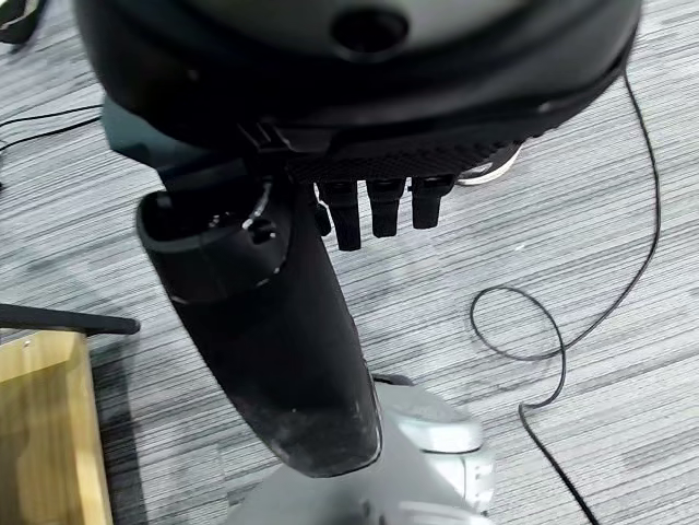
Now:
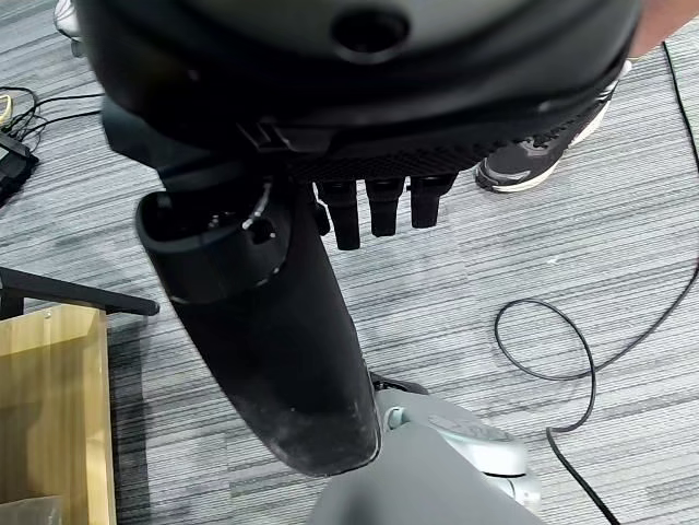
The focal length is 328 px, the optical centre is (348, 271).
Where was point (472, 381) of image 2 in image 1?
[453, 368]
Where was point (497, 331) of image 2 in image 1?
[473, 319]
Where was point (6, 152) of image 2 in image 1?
out of view
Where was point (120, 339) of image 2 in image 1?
[103, 360]
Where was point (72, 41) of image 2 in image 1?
[27, 59]
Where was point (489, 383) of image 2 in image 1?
[470, 369]
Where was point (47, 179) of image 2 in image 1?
[12, 204]
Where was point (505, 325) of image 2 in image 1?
[480, 312]
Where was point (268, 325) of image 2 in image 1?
on the gripper
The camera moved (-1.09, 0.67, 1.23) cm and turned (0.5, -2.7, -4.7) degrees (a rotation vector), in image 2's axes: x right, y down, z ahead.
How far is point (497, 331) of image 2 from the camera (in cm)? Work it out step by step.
Match in image 1: (473, 319)
Lens distortion: small
Without the rotation = (473, 319) rotated by (-0.5, 2.7, 4.7) degrees = (487, 334)
Parallax in x = 487 - 497 = -10 px
Pixels from centre = 487 - 348 = 139 px
Depth = (focal length * move right - pixels from centre * move ahead) / parallax = (328 * (-1.09) - 139 * 1.23) / (-10) = (-357.52 - 170.97) / (-10) = -528.49 / (-10) = 52.8 cm
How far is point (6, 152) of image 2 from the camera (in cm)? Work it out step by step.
Match in image 1: out of view, so can't triangulate
Depth: about 71.2 cm
